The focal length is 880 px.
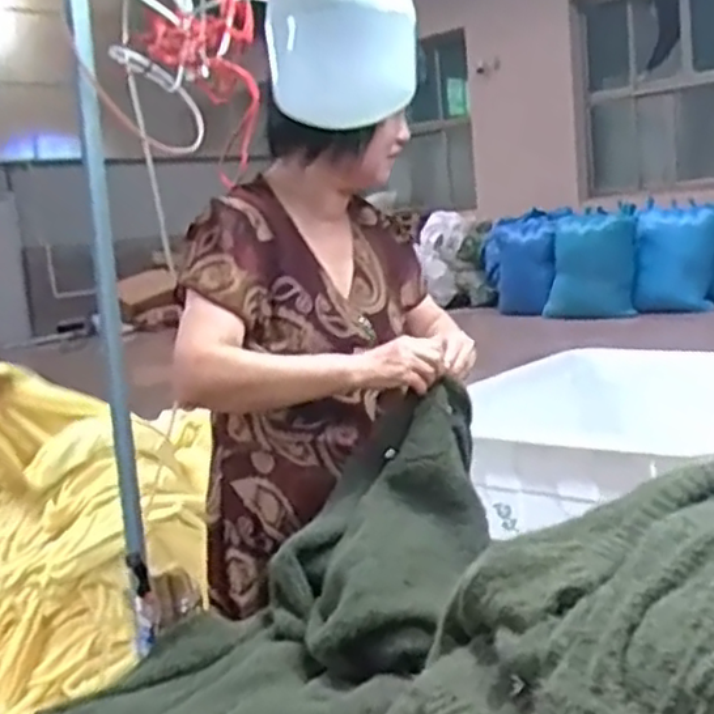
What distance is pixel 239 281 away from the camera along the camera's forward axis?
1.120 metres

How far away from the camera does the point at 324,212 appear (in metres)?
1.232

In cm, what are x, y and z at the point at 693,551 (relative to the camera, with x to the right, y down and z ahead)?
(21.2, 12.2, 54.8)

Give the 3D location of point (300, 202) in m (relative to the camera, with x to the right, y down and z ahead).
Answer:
(-0.079, -0.215, 1.218)

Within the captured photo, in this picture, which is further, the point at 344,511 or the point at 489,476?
the point at 489,476

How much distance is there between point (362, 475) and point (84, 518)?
128.1 cm

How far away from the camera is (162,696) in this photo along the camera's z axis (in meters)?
0.872

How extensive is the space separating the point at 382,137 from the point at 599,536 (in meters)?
0.701

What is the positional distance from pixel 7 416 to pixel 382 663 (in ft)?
4.951

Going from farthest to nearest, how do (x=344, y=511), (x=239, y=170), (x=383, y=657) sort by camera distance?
(x=239, y=170) > (x=344, y=511) > (x=383, y=657)

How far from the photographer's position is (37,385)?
2.415 metres

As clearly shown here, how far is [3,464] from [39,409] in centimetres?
20.4

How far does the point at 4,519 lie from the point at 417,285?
1405 mm

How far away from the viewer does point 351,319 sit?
119.8 centimetres

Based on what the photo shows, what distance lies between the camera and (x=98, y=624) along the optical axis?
216.0 centimetres

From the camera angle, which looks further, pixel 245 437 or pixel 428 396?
pixel 245 437

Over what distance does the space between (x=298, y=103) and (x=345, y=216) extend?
0.545 m

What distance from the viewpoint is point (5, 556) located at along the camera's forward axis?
2147 mm

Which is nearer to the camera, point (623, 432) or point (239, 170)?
point (239, 170)

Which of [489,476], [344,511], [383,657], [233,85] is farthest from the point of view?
[489,476]

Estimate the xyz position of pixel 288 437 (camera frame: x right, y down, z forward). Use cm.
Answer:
(-9.1, 10.7, 118.2)

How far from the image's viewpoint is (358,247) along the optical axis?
4.147ft

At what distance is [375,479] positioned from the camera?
3.598 feet
